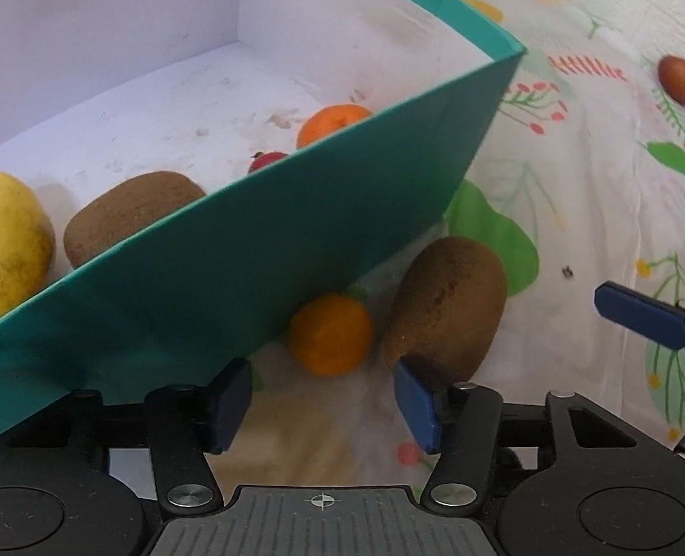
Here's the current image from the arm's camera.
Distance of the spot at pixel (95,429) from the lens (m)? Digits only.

0.077

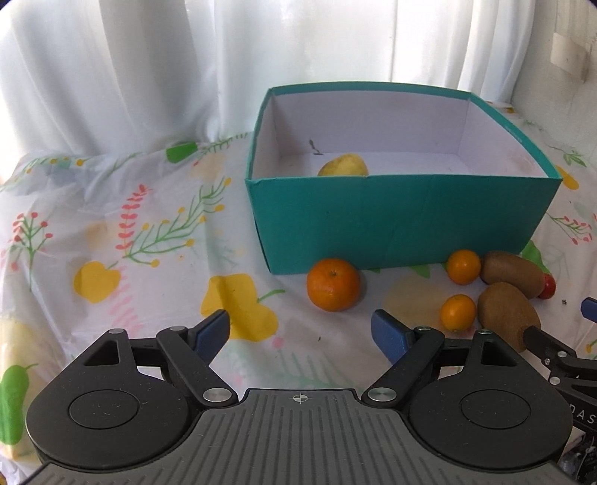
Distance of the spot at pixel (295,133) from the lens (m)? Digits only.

0.363

